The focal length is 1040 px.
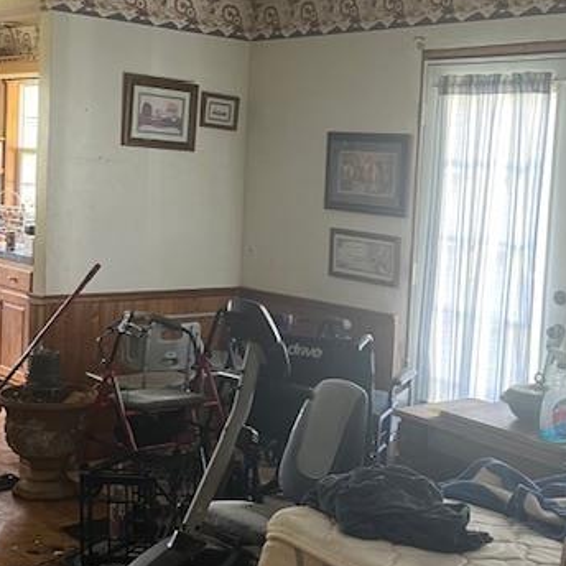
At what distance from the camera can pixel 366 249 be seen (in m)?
5.61

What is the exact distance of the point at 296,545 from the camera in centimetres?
230

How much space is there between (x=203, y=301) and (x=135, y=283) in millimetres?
479

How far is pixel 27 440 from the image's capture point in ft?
15.6

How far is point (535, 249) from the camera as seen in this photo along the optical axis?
4.73 m

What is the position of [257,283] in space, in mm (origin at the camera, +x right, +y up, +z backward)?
(-152, -4, -6348)

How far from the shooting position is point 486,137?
493cm

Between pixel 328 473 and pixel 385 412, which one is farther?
pixel 385 412

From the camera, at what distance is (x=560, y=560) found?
2183 mm

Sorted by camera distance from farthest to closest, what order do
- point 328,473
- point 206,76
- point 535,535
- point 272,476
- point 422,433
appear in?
point 206,76, point 272,476, point 422,433, point 328,473, point 535,535

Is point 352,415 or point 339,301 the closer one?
point 352,415

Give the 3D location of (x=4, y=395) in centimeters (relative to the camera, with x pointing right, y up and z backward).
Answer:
(-127, -51, -487)

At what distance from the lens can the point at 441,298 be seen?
17.1 ft

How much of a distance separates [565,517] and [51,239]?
148 inches

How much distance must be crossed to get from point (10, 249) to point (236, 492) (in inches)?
119

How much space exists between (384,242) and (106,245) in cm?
154

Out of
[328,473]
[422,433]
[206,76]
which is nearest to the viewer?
[328,473]

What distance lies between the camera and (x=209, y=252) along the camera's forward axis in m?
6.30

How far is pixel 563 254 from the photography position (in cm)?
460

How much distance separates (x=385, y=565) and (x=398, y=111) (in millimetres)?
3606

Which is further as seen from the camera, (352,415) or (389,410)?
(389,410)

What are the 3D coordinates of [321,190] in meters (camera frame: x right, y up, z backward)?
(0.22, 0.53, -5.88)

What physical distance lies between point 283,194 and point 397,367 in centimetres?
133
